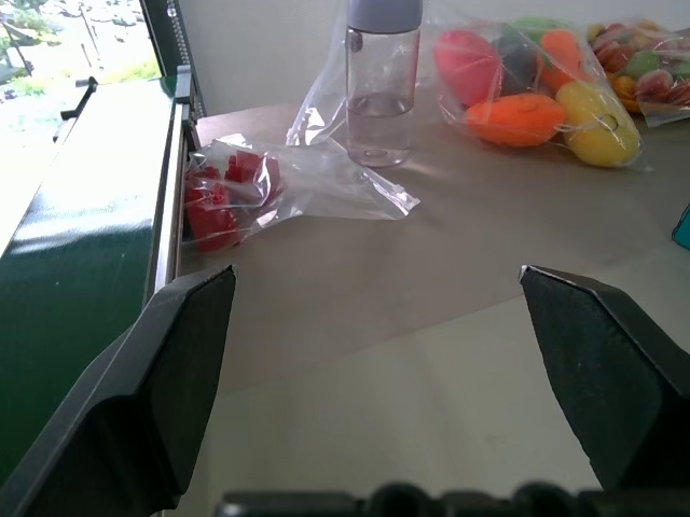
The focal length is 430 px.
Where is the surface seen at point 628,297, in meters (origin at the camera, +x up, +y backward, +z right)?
(-0.006, -0.075, 0.051)

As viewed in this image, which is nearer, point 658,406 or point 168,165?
point 658,406

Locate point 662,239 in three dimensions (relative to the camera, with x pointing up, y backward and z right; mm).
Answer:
(16, -297, 226)

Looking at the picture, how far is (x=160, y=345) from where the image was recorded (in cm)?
6.5

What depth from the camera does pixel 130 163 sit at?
0.27 metres

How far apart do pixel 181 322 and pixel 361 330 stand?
184 mm

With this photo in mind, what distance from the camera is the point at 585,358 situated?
7.7cm

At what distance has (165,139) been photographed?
0.970ft

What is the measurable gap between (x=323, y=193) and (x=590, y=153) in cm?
24.4

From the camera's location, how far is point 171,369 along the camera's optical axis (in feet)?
0.22

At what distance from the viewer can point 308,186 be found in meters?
0.37

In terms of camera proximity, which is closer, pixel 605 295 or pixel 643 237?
pixel 605 295

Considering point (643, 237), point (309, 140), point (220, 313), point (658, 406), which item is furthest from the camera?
point (309, 140)

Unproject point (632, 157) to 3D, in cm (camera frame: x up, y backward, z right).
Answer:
(9.2, -36.9, 25.4)

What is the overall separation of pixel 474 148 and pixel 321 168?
158mm

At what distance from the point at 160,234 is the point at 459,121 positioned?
0.33 meters

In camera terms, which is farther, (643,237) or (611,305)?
(643,237)

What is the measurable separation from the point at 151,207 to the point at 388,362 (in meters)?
0.15

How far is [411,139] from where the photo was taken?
0.45m

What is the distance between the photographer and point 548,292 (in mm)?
92

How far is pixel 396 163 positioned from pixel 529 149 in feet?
0.45

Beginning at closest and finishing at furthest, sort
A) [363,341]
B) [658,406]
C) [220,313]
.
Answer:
[658,406]
[220,313]
[363,341]

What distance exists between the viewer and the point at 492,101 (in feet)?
1.32
